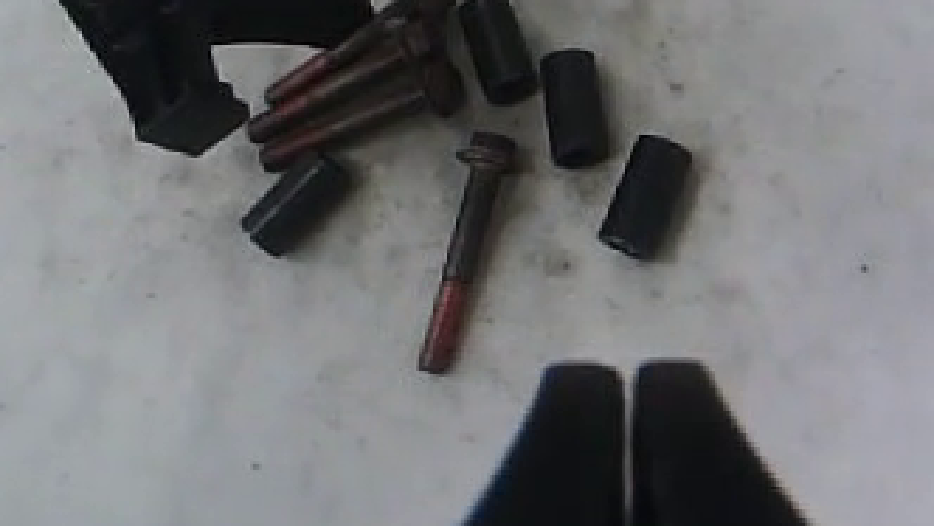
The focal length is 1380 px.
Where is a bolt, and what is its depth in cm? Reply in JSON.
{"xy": [490, 156], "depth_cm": 42.4}
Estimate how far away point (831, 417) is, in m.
0.374
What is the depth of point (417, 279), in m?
0.432
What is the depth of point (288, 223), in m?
0.442
